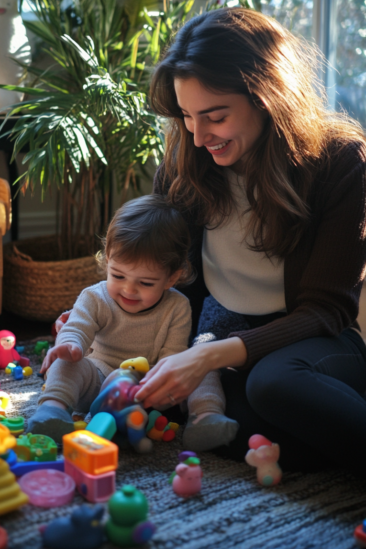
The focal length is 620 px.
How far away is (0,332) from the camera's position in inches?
68.8

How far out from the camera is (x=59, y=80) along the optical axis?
2.01 meters

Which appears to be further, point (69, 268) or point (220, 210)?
point (69, 268)

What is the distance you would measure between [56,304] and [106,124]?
63 centimetres

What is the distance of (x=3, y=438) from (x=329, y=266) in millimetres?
697

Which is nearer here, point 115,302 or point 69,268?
point 115,302

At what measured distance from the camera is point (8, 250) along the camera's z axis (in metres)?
2.22

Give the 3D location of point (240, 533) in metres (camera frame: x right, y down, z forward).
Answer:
(0.09, 0.40, 0.96)

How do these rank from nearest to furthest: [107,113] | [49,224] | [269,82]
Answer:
[269,82], [107,113], [49,224]

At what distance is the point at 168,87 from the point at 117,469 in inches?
30.7

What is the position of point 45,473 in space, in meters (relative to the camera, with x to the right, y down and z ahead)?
(-0.23, 0.34, 1.05)

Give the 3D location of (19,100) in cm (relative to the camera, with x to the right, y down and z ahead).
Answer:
(-57, -61, 215)

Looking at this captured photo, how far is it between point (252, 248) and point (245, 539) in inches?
24.4

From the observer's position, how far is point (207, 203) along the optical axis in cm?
141

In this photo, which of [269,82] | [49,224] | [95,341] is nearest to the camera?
[269,82]

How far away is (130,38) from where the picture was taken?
6.98 feet

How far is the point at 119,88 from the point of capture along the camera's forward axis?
178 centimetres

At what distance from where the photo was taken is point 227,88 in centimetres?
118

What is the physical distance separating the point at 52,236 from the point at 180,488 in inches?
58.8

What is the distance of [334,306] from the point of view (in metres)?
1.25

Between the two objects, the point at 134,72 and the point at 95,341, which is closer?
the point at 95,341

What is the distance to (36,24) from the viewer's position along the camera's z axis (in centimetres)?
203

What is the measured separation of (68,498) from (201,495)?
23 cm
